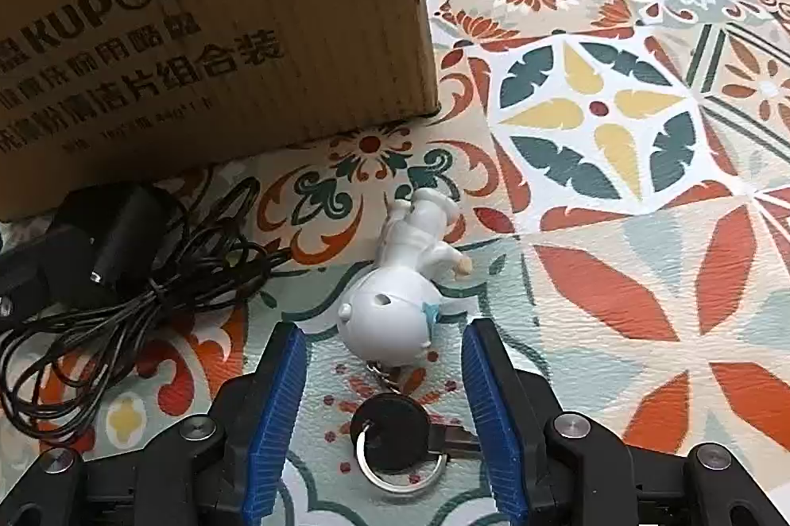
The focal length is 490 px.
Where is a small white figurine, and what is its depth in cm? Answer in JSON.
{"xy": [390, 308], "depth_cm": 12.0}
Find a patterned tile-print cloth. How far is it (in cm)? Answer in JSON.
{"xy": [730, 172], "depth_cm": 14.8}
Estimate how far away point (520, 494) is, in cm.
6.6
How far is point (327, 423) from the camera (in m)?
0.131
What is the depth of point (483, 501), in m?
0.111
